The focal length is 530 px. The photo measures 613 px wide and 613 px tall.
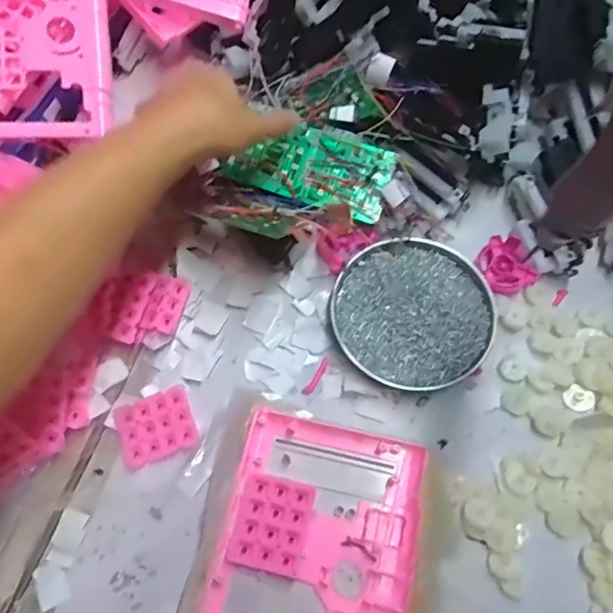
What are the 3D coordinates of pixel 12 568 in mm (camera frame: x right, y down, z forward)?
(-210, 188, 379)

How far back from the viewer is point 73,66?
1.609 feet

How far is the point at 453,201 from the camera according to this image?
48.3 cm

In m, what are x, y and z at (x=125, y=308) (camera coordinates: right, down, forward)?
(-0.147, 0.001, 0.428)

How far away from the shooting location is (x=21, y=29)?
48.9cm

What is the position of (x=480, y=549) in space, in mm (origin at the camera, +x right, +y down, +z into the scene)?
(129, 181, 394)

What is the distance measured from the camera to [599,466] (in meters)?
0.42

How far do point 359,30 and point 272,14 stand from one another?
0.09 metres

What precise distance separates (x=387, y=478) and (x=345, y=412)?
0.07 m

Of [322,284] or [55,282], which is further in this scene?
[322,284]

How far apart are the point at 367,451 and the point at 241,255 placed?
0.21m

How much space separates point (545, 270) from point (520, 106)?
0.15m

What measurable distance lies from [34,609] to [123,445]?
0.13 metres

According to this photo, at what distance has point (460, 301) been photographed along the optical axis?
0.45 m

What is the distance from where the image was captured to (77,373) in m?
0.41

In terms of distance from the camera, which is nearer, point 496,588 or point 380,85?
point 496,588

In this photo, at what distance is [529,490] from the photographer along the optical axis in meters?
0.41

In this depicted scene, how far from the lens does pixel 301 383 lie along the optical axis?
449 millimetres

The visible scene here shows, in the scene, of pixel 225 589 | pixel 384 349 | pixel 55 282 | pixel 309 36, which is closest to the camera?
pixel 55 282

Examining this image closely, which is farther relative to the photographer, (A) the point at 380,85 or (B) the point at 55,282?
(A) the point at 380,85

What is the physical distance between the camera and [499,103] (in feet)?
1.54

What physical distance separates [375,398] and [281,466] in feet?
0.33

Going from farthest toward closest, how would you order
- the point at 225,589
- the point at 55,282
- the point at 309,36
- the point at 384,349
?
the point at 309,36, the point at 384,349, the point at 225,589, the point at 55,282
